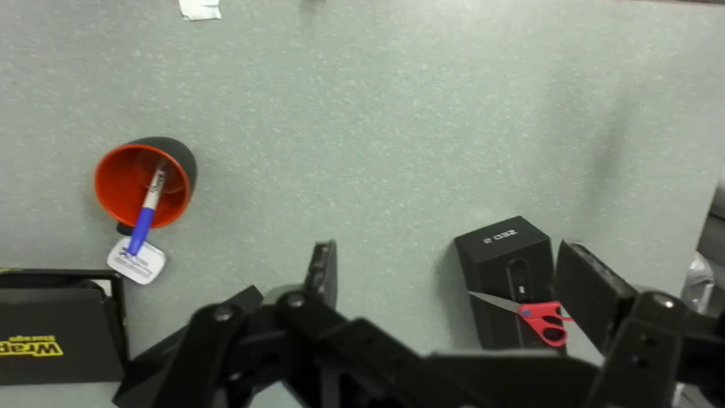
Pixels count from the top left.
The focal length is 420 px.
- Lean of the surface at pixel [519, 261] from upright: 88 degrees
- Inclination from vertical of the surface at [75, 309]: 78 degrees
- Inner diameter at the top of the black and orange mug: 8.4 centimetres
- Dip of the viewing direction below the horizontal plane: 69 degrees
